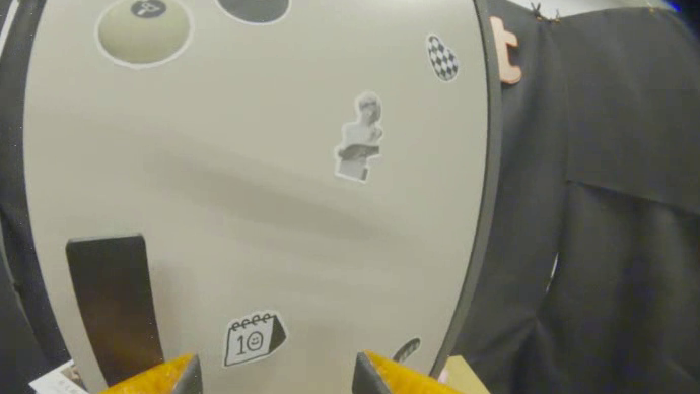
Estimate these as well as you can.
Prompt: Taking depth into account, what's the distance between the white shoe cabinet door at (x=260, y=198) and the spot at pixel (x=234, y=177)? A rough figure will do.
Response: 21 mm

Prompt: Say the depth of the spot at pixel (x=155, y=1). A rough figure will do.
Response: 116 mm

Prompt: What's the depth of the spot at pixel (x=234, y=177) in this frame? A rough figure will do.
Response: 164 mm

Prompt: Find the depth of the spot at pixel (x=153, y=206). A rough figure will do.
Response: 135 mm

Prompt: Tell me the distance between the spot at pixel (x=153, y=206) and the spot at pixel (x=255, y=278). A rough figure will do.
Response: 79 mm

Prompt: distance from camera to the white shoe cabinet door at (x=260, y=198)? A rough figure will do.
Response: 176 mm

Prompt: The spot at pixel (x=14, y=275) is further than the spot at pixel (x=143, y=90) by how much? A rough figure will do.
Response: 396 mm

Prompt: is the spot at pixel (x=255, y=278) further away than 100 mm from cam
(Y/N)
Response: Y

